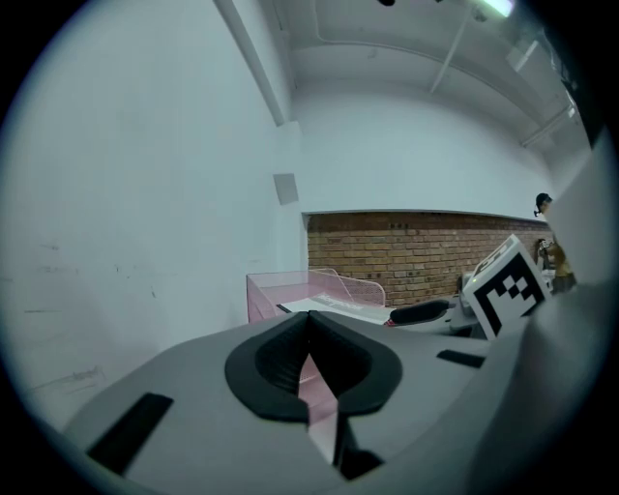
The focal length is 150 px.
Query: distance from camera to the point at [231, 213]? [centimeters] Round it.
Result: around 50 cm
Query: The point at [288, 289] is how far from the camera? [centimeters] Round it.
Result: around 47 cm
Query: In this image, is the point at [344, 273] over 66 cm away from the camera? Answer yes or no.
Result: yes
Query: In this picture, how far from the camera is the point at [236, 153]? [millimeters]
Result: around 502 mm
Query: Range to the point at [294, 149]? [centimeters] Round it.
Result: around 91 cm
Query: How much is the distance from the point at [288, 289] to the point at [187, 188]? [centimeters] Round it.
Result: around 42 cm
